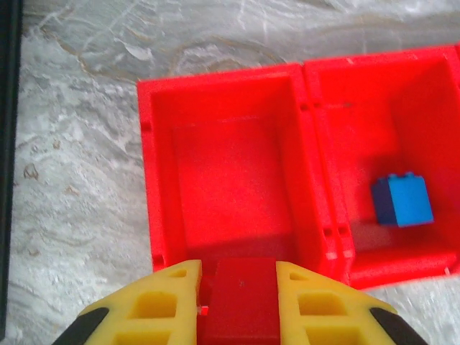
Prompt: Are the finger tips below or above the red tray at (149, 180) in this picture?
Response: below

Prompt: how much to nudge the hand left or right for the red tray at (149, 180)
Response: 5.8 cm left

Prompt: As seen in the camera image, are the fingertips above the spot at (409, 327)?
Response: yes

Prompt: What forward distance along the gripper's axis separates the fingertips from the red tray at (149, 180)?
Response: roughly 9.8 cm

